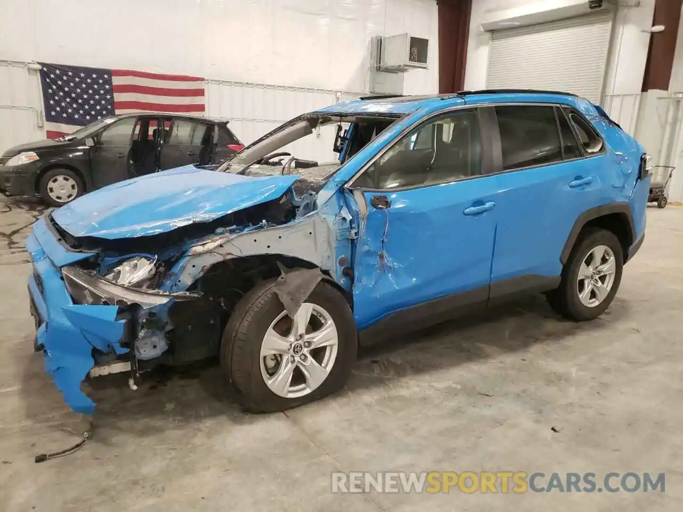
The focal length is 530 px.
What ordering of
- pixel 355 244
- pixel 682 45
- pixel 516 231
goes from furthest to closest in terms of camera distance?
pixel 682 45
pixel 516 231
pixel 355 244

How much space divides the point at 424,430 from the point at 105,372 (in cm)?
154

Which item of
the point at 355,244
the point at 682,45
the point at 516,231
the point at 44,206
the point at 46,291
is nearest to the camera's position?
the point at 46,291

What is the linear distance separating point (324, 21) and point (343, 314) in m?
10.00

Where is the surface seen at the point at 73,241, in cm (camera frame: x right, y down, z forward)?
(-130, -7, 256)

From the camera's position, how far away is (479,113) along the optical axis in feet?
10.6

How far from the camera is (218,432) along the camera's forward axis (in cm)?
254

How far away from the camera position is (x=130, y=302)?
2.24 metres

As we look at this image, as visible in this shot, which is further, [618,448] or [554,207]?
[554,207]

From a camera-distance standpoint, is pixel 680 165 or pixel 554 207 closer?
pixel 554 207

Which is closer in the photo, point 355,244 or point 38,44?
point 355,244

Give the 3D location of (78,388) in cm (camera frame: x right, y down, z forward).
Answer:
(-114, 58, 229)

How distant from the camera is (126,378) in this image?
305 centimetres

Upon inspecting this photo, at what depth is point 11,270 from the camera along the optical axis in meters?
4.94

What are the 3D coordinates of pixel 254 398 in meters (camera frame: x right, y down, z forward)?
(-0.42, 0.70, 2.57)

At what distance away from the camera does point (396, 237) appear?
280 centimetres

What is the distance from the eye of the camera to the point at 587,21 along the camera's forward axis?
10.8 metres

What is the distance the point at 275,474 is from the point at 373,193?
56.7 inches

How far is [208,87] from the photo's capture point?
1031 cm

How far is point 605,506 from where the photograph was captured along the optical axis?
212 centimetres

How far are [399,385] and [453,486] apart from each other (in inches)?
34.1

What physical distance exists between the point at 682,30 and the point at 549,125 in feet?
29.0

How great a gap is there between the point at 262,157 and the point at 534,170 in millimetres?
1844
